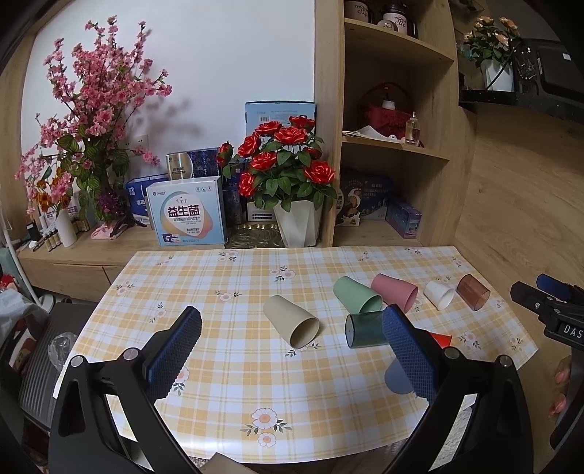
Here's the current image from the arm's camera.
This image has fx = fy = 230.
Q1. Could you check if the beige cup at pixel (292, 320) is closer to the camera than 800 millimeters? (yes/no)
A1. yes

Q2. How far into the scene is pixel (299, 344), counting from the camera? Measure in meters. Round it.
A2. Looks like 0.40 meters.

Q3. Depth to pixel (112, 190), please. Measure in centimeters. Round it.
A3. Estimated at 82 centimeters.

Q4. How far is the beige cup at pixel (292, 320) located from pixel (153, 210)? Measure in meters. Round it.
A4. It's about 0.64 meters.

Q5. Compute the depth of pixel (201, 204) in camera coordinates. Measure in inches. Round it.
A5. Maybe 28 inches.

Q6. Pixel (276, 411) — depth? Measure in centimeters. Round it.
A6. Approximately 28 centimeters.

